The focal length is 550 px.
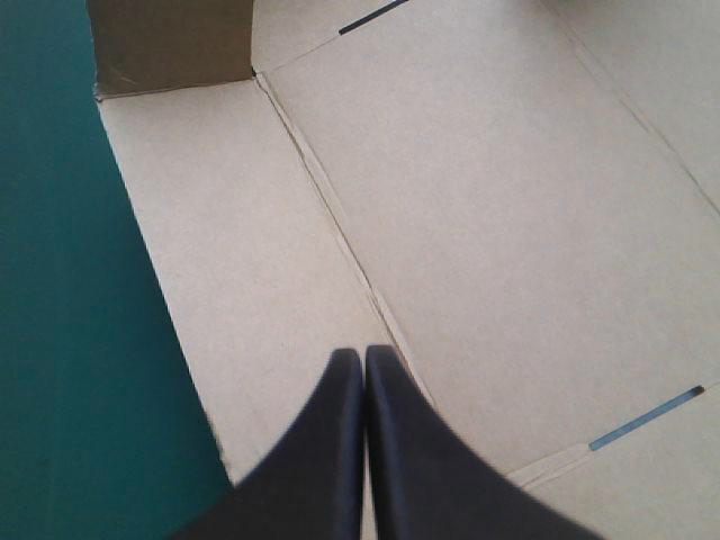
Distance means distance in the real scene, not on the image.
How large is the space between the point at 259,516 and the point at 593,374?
0.817 ft

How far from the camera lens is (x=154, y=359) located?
12.33 inches

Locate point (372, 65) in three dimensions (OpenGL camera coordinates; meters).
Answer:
(0.012, 0.119, -0.374)

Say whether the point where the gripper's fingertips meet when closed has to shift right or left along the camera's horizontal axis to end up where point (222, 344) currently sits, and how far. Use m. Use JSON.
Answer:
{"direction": "left", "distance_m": 0.069}

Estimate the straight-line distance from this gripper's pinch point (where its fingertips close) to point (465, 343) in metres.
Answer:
0.179

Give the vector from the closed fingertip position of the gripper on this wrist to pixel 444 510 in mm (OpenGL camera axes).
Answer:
(8, 2, 58)

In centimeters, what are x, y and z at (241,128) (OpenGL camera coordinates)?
(-7.2, 7.2, -35.2)

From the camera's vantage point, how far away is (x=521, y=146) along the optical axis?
0.332 m

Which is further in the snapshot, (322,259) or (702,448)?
(322,259)

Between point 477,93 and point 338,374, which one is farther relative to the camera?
point 477,93

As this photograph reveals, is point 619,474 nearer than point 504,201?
Yes

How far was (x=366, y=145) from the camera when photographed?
350 millimetres

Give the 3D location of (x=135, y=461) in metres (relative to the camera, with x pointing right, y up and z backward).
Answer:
(-0.114, -0.114, -0.291)

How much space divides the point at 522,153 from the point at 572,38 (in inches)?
3.57

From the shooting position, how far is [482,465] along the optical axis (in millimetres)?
74

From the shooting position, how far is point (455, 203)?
32.4 centimetres

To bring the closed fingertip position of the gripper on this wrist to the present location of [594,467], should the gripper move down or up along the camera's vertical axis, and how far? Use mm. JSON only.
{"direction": "down", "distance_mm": 72}

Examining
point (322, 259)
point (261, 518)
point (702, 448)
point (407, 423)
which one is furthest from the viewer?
point (322, 259)

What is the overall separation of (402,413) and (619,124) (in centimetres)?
29.7

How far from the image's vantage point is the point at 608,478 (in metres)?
0.255

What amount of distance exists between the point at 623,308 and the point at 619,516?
97 mm

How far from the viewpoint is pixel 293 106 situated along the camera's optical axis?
369mm

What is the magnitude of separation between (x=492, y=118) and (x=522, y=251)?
0.090 meters

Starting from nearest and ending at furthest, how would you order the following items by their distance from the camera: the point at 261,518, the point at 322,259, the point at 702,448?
the point at 261,518 → the point at 702,448 → the point at 322,259

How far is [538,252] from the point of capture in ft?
0.995

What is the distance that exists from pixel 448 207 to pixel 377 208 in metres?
0.042

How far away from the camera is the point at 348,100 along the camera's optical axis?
366mm
